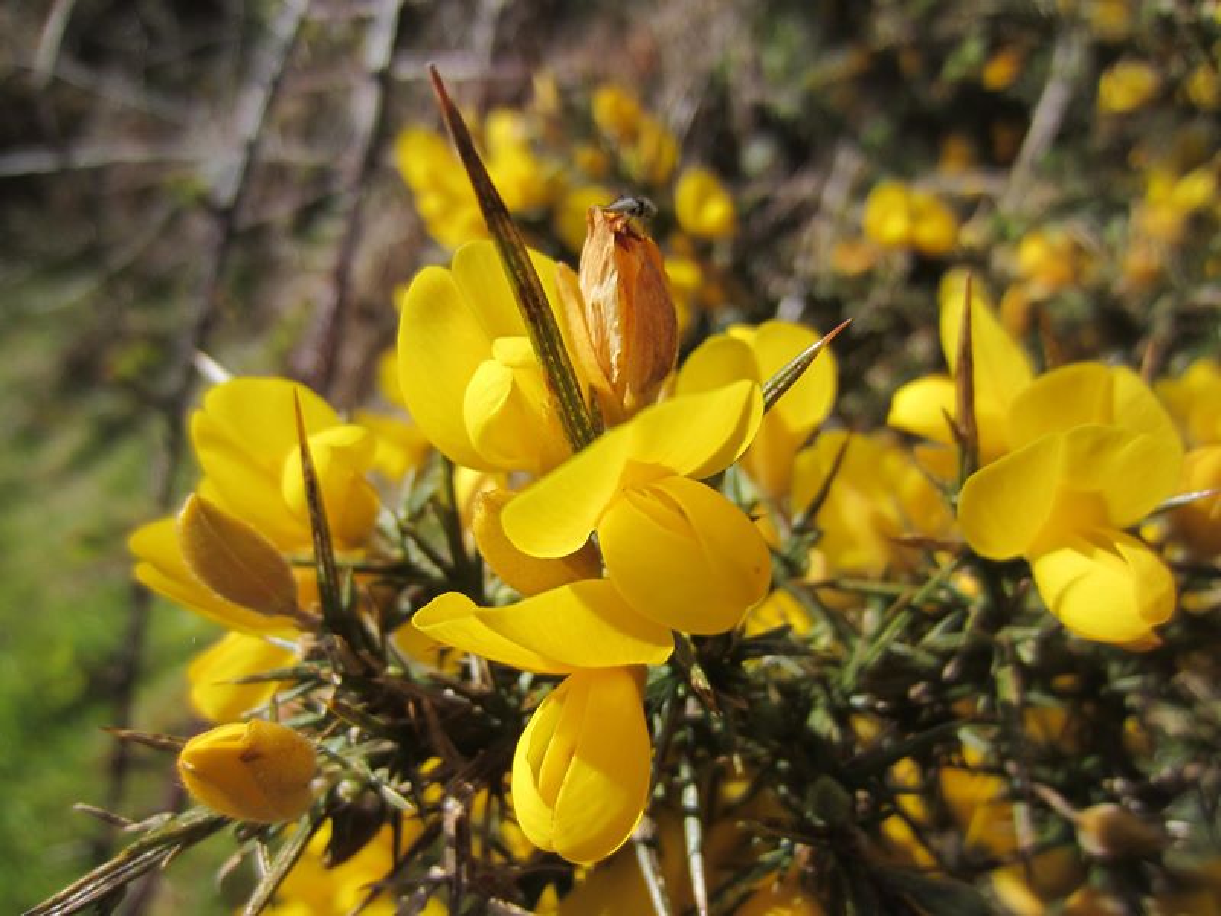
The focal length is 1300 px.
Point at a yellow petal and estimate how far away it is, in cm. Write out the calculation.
Pixel: (634, 463)
Endpoints: (505, 533), (759, 393)
Size in the image = √((759 − 505)² + (533 − 393)²) = 290 px
Physical size ≈ 1.6 cm
Depth = focal length × physical size / size in the image = 1300 × 1.6 / 290 = 7.2 cm
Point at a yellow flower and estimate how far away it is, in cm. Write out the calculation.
Pixel: (1081, 498)
Endpoints: (1069, 367), (1096, 638)
Size in the image = √((1096 − 1069)² + (638 − 367)²) = 272 px
Physical size ≈ 1.9 cm
Depth = focal length × physical size / size in the image = 1300 × 1.9 / 272 = 9.1 cm
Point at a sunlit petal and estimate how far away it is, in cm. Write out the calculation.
Pixel: (582, 626)
Endpoints: (475, 612), (672, 640)
Size in the image = √((672 − 475)² + (640 − 612)²) = 199 px
Physical size ≈ 1.2 cm
Depth = focal length × physical size / size in the image = 1300 × 1.2 / 199 = 7.8 cm
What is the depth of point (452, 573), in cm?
10.0
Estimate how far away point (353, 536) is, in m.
0.10
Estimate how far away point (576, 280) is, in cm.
8.3
